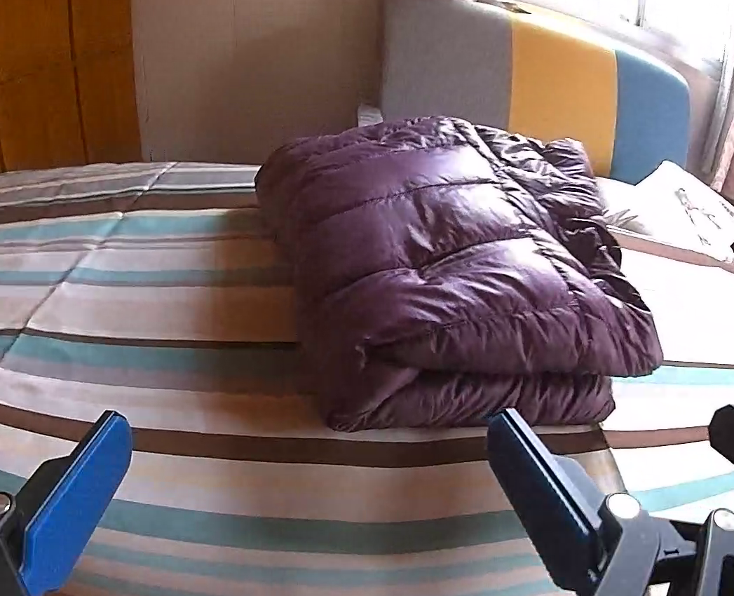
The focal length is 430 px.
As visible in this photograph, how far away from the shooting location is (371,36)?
1.255m

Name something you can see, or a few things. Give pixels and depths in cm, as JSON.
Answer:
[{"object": "striped cover", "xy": [139, 330], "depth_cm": 33.1}]

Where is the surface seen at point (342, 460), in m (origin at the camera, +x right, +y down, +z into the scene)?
(-0.013, 0.101, 0.254)

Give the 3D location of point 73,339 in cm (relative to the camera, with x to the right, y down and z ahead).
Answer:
(-25.1, 3.8, 30.8)

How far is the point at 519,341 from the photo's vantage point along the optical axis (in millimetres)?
242

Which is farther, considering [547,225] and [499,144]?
[499,144]

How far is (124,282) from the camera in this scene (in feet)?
1.250

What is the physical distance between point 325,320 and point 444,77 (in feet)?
3.391

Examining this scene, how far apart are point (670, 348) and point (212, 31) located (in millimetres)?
1560

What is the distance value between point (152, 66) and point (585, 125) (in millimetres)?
1508

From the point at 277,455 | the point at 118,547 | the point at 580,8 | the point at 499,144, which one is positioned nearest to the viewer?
the point at 118,547

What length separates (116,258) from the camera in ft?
1.362

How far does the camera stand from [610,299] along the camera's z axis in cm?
25.9

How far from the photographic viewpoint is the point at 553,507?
79 mm

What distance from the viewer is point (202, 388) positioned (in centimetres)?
28.9

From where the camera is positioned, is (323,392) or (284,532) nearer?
(284,532)

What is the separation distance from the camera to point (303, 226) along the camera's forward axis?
0.344 metres

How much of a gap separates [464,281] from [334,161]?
199 millimetres
